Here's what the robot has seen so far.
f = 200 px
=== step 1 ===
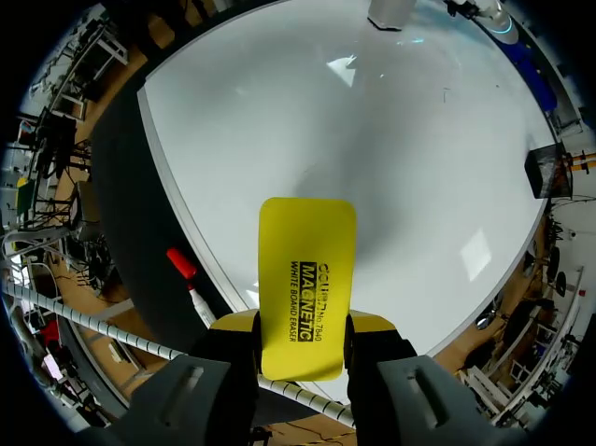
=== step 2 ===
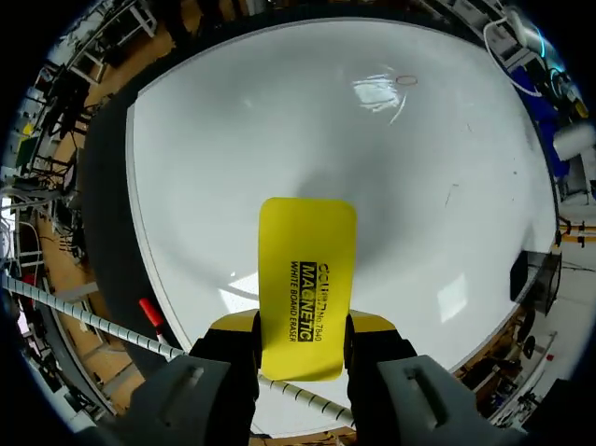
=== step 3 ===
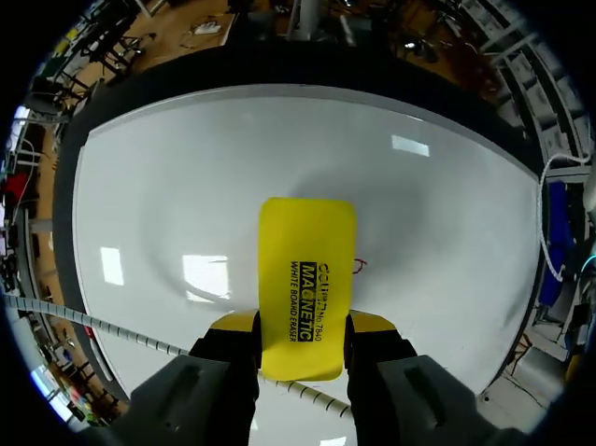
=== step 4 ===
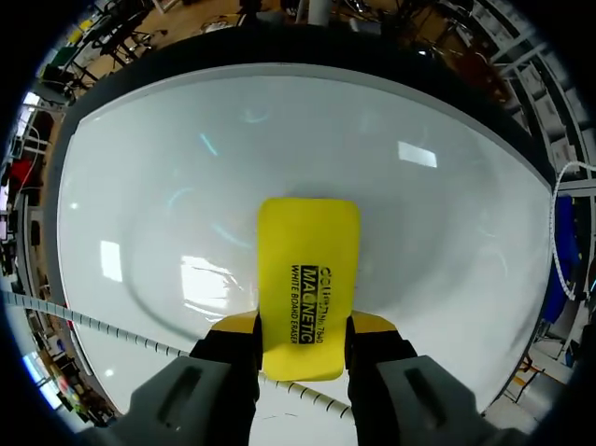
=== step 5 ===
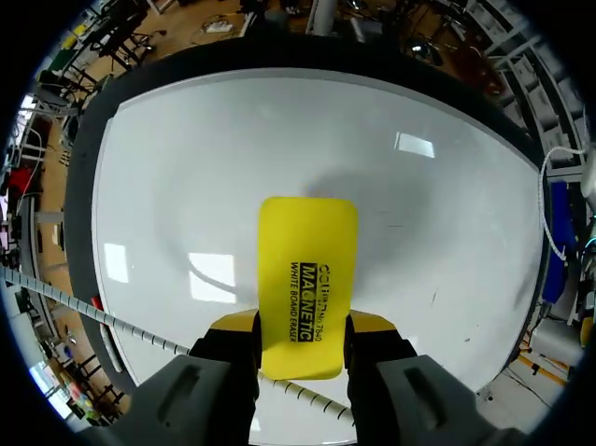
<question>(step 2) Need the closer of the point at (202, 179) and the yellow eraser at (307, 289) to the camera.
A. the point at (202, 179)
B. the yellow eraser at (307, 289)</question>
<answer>B. the yellow eraser at (307, 289)</answer>
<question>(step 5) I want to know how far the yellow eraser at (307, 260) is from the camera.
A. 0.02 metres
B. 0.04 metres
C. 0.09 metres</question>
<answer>C. 0.09 metres</answer>
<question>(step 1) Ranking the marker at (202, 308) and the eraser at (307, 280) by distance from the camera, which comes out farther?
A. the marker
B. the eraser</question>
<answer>A. the marker</answer>
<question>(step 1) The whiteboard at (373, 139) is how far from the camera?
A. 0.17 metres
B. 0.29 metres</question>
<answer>A. 0.17 metres</answer>
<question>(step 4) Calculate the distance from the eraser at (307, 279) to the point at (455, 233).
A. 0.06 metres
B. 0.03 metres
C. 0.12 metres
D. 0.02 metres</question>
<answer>C. 0.12 metres</answer>
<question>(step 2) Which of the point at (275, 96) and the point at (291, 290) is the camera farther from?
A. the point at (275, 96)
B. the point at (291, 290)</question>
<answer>A. the point at (275, 96)</answer>
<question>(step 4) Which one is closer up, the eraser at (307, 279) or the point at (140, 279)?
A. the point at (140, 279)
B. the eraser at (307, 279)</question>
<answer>B. the eraser at (307, 279)</answer>
